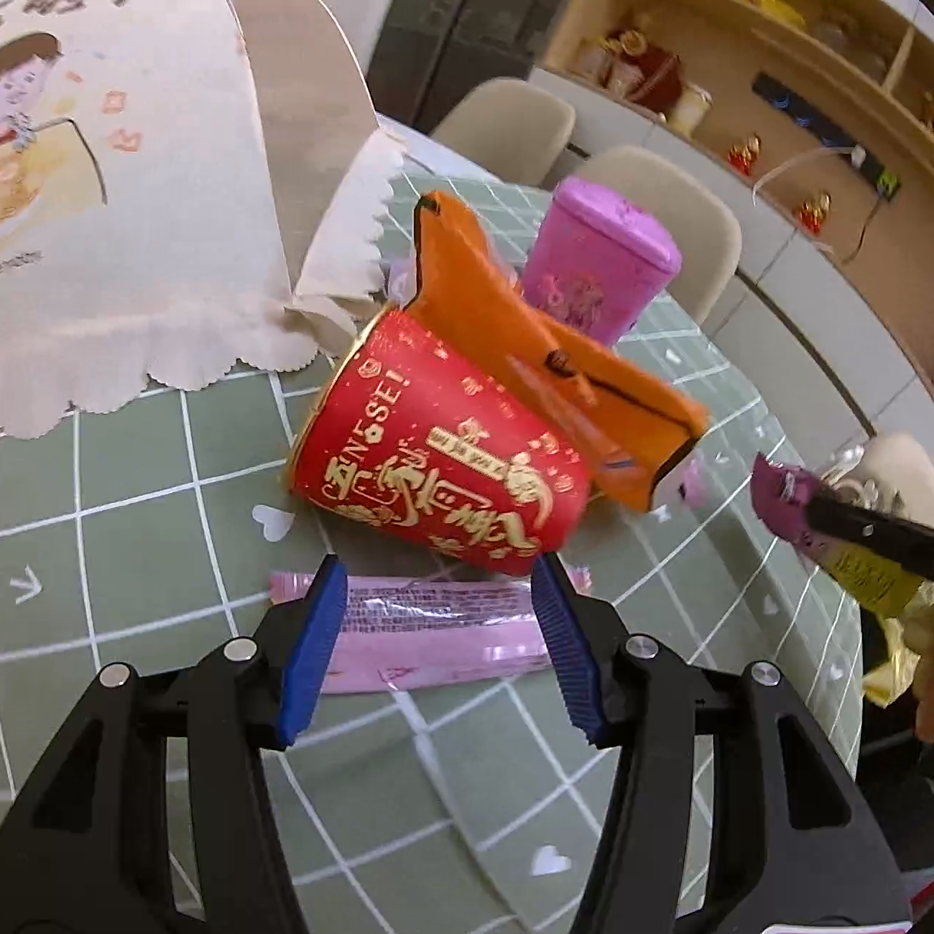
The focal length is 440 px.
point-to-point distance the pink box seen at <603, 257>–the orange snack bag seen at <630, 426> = 0.110 m
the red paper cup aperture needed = 0.055 m
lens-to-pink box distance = 0.202 m
